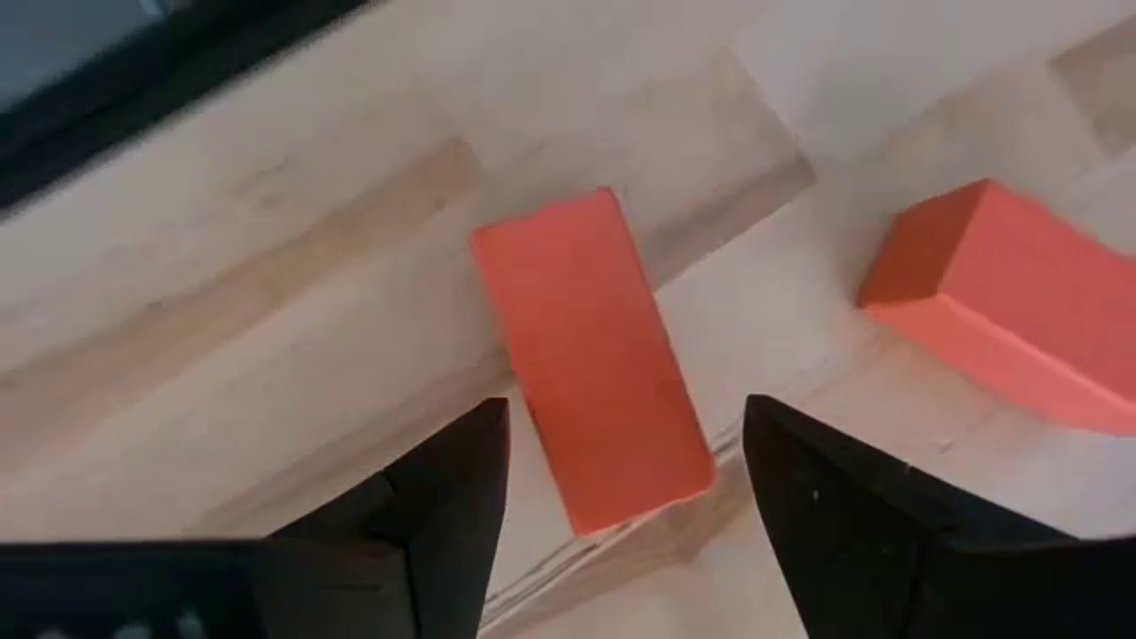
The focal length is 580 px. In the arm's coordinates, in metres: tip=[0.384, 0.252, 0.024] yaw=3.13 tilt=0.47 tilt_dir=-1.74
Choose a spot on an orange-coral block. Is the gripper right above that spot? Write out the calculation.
Orange-coral block: pixel (590, 361)
Spot straight below the gripper: (631, 418)
Gap right in the picture: about -0.008 m
Gap up in the picture: about 0.011 m
Picture right, in the arm's axes = (cos(yaw), sin(yaw)) = (cos(3.13), sin(3.13)) = (-1.000, 0.012)
Picture up, in the arm's axes = (-sin(yaw), cos(yaw)) = (-0.012, -1.000)
Move = gap right * picture right + gap up * picture up = -0.008 * (-1.000, 0.012) + 0.011 * (-0.012, -1.000) = (0.008, -0.011) m
Target = tip + move = (0.384, 0.252) + (0.008, -0.011) = (0.392, 0.241) m
Length of the move = sqrt(0.008^2 + (-0.011)^2) = 0.014 m
Lined up (within 0.02 m)? 0.014 < 0.02, so yes
